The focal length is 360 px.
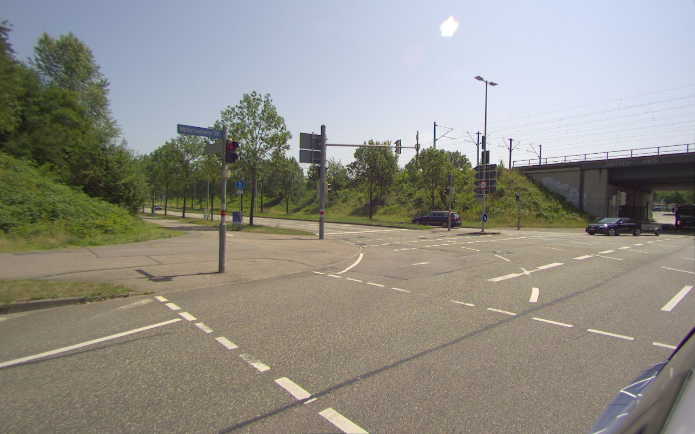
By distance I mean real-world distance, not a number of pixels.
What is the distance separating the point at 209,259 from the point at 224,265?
96cm

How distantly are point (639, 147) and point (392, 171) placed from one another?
25612 mm

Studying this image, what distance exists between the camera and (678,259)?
1213 cm

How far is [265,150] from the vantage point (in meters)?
26.8

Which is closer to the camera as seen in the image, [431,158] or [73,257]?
[73,257]

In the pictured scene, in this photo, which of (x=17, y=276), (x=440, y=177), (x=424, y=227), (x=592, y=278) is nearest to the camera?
(x=17, y=276)

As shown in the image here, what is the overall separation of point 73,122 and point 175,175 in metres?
14.9

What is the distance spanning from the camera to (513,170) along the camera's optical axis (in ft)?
154

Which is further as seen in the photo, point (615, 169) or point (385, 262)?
point (615, 169)

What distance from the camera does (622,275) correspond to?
28.9ft

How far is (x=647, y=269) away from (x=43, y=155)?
114 ft

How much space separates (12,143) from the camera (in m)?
24.9

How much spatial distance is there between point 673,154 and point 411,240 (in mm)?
32668

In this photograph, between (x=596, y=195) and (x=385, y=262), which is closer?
(x=385, y=262)

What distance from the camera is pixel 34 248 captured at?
11273 millimetres

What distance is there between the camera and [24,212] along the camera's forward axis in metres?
14.0

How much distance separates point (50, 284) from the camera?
6481 mm

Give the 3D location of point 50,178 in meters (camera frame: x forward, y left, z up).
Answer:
(22.11, 17.98, 2.01)

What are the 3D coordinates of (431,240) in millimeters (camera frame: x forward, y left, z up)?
(18797, -4640, -1385)

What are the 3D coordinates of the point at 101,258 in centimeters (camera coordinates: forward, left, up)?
(974, 654, -119)

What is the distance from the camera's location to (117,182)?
24407 mm

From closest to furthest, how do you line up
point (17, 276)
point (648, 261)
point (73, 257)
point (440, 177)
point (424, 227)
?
point (17, 276)
point (73, 257)
point (648, 261)
point (424, 227)
point (440, 177)

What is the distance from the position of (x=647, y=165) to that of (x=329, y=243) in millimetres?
38791
